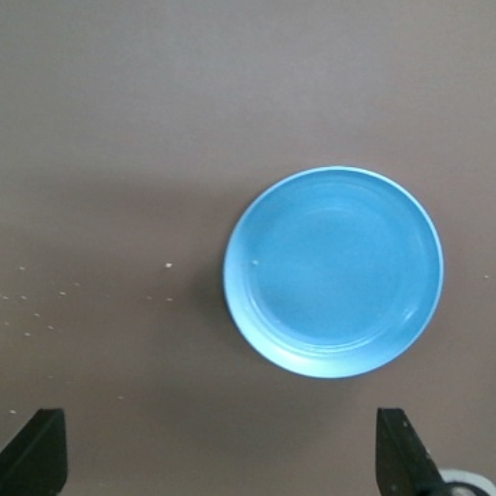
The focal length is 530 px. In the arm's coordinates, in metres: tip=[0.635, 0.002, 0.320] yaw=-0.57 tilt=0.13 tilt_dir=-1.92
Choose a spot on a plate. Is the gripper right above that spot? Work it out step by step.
Plate: at (334, 262)
Spot straight below the gripper: (233, 212)
Error right in the image ≈ 0.093 m
Error up in the image ≈ -0.049 m
Image right, in the arm's axes = (cos(yaw), sin(yaw)) = (cos(-0.57), sin(-0.57)) = (0.842, -0.540)
Image up, in the arm's axes = (-sin(yaw), cos(yaw)) = (0.540, 0.842)
Move = error right * image right + error up * image up = 0.093 * (0.842, -0.540) + (-0.049) * (0.540, 0.842) = (0.052, -0.091) m
Goal = tip + move = (0.635, 0.002) + (0.052, -0.091) = (0.687, -0.089) m
Distance to move = sqrt(0.052^2 + (-0.091)^2) = 0.105 m
Lined up (within 0.02 m)? 0.105 >= 0.02, so no
